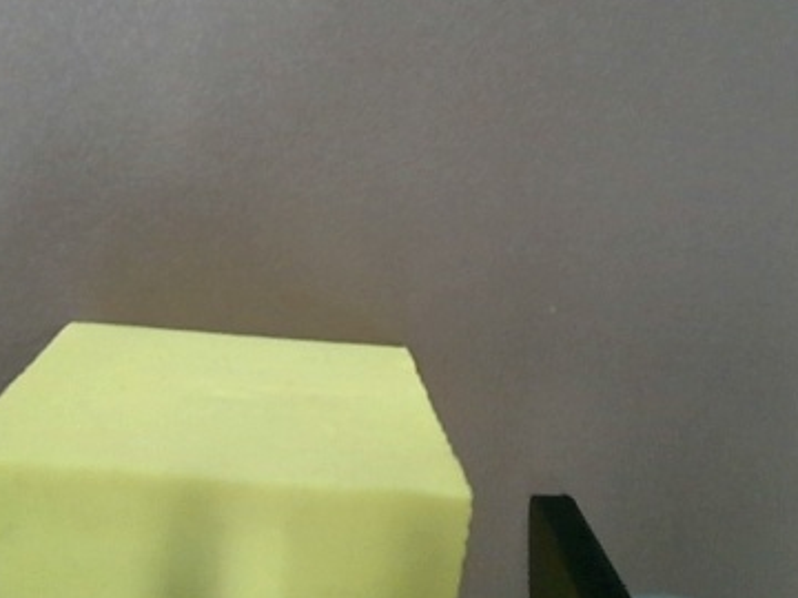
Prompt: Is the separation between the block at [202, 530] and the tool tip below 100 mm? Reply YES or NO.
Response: YES

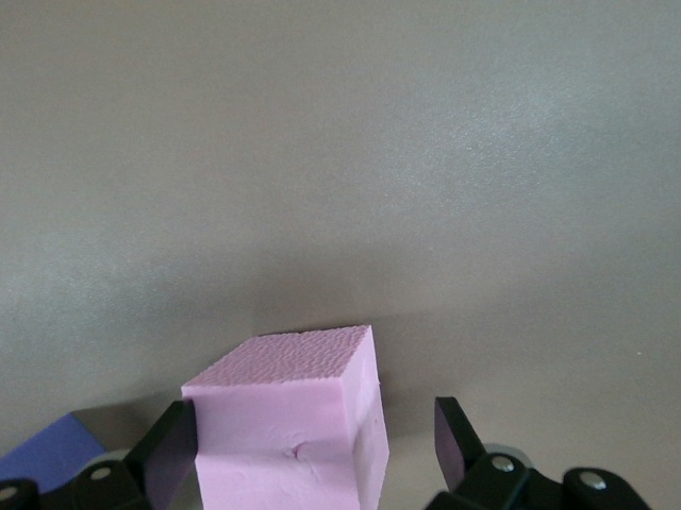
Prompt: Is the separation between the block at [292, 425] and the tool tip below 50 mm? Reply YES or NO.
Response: YES

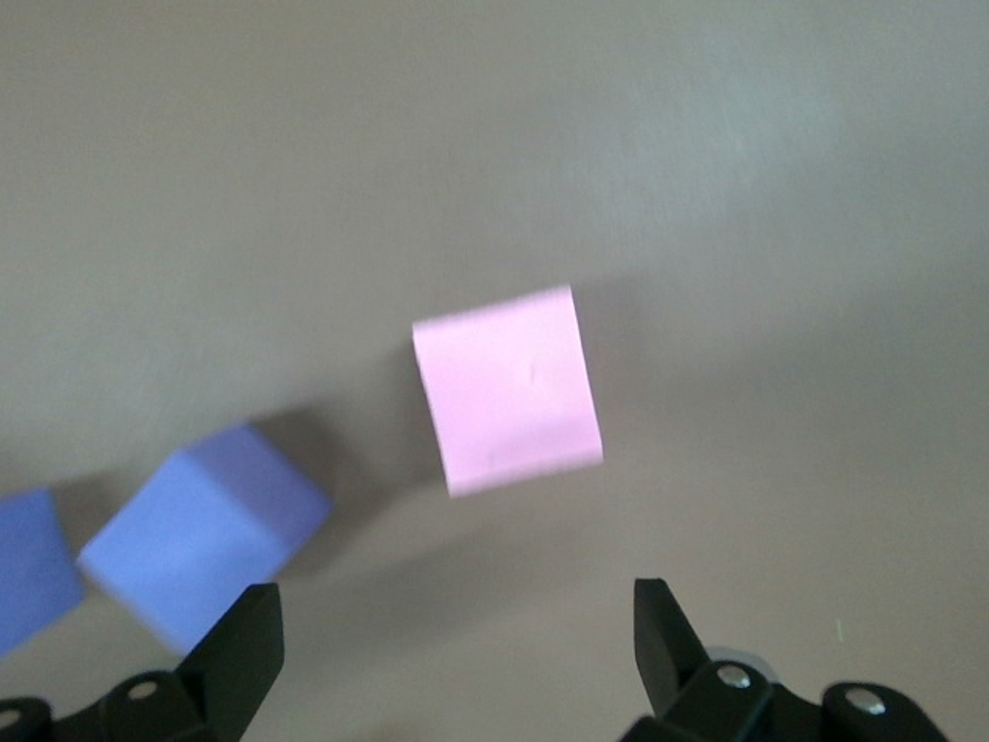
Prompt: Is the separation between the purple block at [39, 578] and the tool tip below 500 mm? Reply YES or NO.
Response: YES

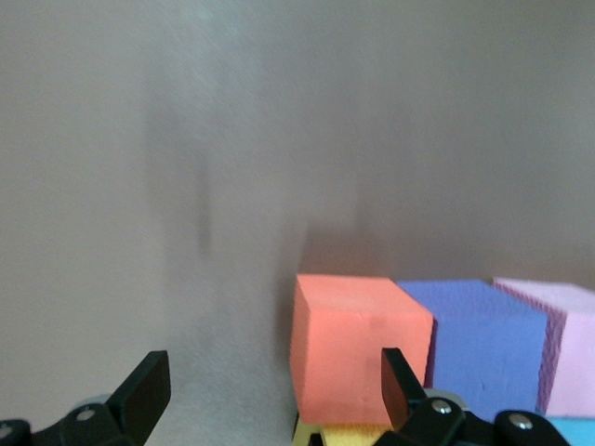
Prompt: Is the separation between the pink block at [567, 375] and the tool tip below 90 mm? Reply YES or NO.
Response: NO

